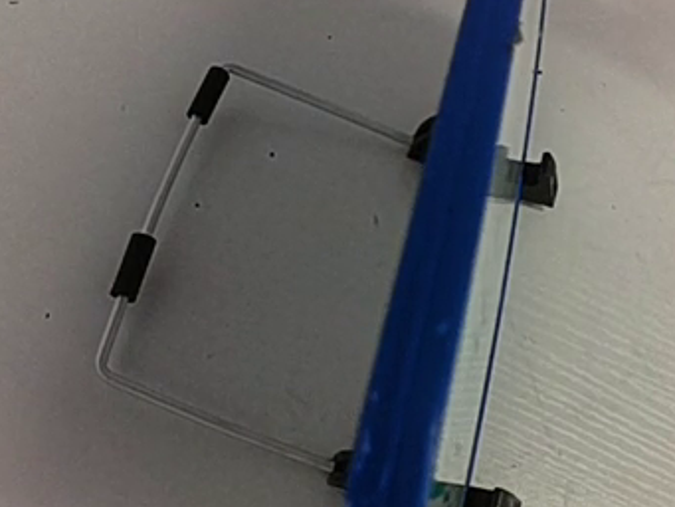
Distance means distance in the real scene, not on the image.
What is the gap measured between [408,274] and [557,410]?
0.827 ft

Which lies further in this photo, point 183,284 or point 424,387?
point 183,284

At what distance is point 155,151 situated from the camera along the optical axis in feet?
0.971

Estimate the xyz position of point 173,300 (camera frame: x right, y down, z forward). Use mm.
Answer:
(-67, 19, 269)

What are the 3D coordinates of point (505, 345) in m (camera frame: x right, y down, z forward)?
(0.073, 0.040, 0.286)

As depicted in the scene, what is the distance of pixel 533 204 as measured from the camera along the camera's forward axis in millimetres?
321

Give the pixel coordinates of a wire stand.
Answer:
(135, 266)

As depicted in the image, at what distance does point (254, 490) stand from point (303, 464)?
22 millimetres

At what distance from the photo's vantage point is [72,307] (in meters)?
0.260

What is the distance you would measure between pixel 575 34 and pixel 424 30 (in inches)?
4.00

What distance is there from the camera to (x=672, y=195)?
13.49 inches

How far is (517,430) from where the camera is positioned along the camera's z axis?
0.887 feet

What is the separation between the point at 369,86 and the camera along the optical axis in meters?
0.333

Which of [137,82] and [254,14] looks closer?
[137,82]

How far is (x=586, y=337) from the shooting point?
0.295 metres

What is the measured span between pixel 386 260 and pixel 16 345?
0.527 feet

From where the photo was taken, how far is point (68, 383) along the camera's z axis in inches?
9.72

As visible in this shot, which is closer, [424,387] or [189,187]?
[424,387]
